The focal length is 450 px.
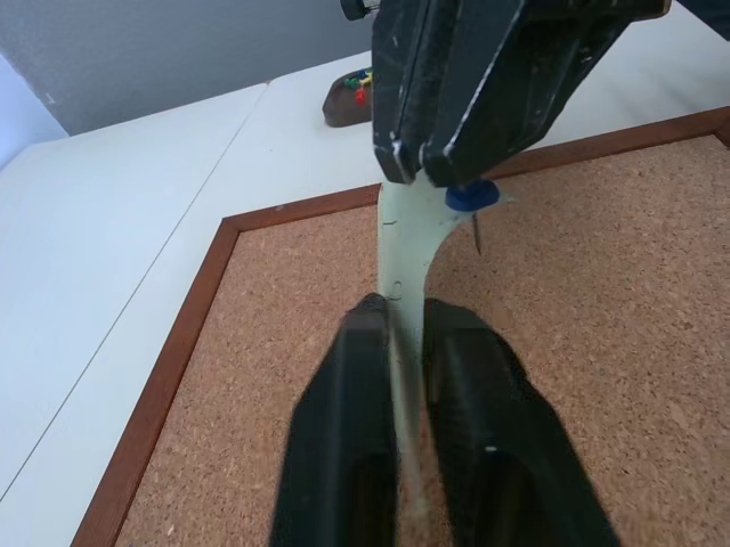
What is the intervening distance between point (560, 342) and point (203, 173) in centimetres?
34.0

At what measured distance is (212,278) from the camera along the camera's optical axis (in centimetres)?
25.3

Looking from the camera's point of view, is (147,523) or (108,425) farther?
(108,425)

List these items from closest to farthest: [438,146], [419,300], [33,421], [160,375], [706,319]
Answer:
[438,146] → [419,300] → [706,319] → [160,375] → [33,421]

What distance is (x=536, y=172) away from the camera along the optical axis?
23.4 centimetres

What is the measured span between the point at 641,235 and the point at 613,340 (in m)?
0.06

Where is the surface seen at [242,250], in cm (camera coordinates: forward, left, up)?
(26.7, 7.3, 1.6)

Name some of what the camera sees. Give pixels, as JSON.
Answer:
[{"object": "dark blue pushpin", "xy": [471, 196]}, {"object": "pale green note", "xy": [405, 246]}]

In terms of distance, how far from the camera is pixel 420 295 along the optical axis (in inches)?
3.73

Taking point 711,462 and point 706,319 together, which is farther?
point 706,319

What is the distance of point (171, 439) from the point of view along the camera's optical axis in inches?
7.17

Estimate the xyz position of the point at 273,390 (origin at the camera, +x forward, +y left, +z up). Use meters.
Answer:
(0.184, 0.037, -0.047)

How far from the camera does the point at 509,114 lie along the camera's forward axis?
0.226 feet

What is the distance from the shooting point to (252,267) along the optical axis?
0.823ft

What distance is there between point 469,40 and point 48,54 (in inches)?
33.36

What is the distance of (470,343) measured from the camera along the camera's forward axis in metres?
0.07

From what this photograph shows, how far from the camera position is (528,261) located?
191 mm
